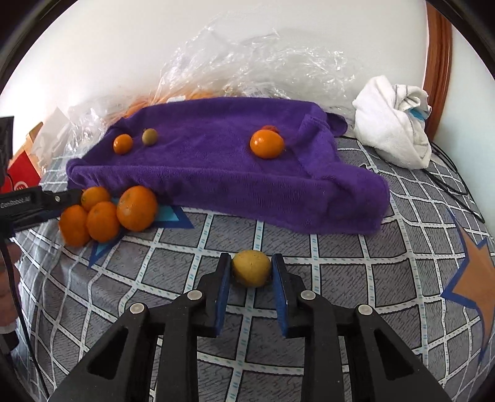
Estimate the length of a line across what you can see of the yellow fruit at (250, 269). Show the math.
True size ≈ 2.3 cm
Edges: (250, 287), (252, 249)
Size in the image = √((252 − 250)² + (287 − 249)²) = 38 px
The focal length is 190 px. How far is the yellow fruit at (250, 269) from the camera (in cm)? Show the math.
Distance = focal length × true size / size in the image = 190 × 2.3 / 38 = 11.5 cm
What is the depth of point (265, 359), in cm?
8.7
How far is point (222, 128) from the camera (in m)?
0.26
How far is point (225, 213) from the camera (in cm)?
16.1
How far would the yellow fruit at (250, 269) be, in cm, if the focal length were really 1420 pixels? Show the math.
Distance = focal length × true size / size in the image = 1420 × 2.3 / 38 = 85.9 cm
